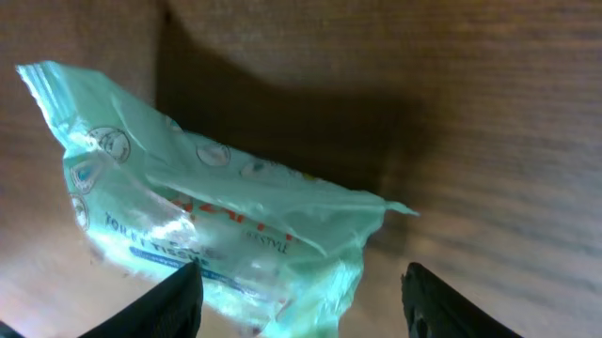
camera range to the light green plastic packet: 9.1 cm.
